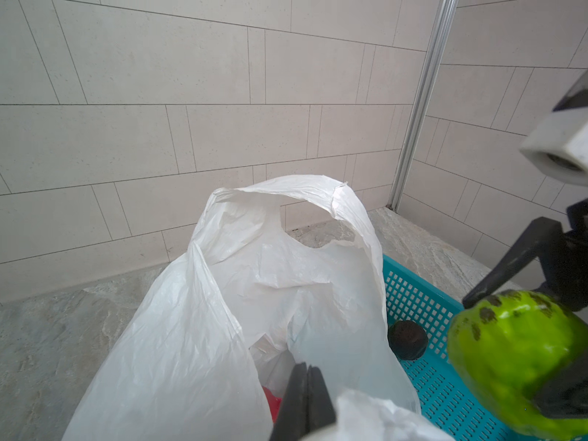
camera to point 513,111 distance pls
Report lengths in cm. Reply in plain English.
Point 513,111 lies at roughly 60.5 centimeters from the camera.
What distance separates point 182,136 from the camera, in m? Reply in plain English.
The range from the camera to point 182,136 is 0.540 meters.
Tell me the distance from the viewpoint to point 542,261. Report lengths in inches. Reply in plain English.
Measured from the camera, point 542,261 is 7.1 inches away.
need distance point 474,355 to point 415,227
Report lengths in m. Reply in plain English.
The real-world distance between point 474,355 and point 415,227 is approximately 0.687 meters.
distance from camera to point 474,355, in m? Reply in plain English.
Seen from the camera, point 474,355 lies at a depth of 0.150 meters.
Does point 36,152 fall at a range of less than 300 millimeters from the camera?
No
